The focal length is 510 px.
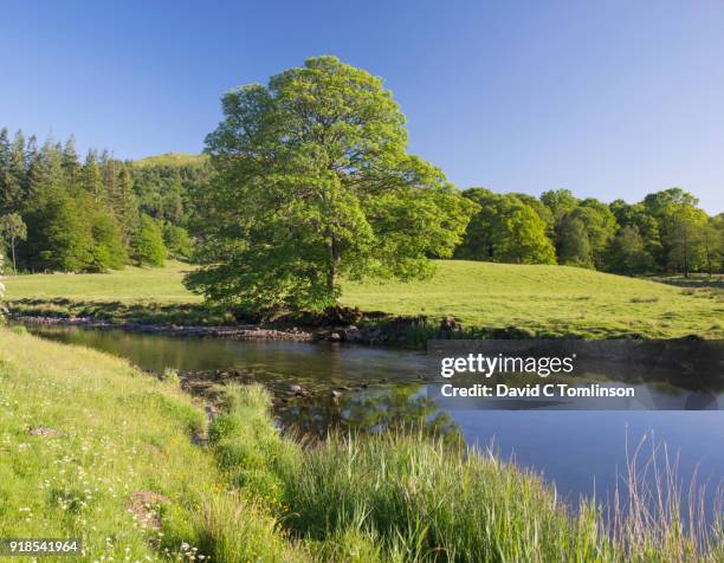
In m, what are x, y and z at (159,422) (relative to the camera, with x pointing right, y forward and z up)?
(-4.69, 11.87, -3.27)

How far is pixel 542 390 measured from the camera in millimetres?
17000

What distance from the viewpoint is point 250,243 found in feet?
105

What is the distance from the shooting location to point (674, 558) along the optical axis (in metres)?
5.27

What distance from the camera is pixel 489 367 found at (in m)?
21.3

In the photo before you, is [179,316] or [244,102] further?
[179,316]

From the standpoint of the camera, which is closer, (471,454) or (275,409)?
(471,454)

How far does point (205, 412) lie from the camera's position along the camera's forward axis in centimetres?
1399

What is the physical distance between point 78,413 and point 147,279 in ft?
220

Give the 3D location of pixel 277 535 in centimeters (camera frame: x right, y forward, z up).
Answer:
(-112, 681, -337)

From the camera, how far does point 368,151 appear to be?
30000 millimetres

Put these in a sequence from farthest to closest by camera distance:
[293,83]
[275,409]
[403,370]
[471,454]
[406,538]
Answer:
[293,83] → [403,370] → [275,409] → [471,454] → [406,538]

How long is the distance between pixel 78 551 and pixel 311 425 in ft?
27.9

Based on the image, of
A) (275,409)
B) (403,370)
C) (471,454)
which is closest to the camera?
(471,454)

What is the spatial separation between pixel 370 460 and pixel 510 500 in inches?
112

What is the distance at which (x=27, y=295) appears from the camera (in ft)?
184

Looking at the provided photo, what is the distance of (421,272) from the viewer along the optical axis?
31797mm

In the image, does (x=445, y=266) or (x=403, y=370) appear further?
(x=445, y=266)

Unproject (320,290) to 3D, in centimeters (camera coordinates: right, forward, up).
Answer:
(-246, 3003, -52)

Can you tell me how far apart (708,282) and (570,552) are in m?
70.0

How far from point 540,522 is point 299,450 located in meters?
5.55

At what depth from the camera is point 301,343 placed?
28391mm

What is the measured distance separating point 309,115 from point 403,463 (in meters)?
24.9
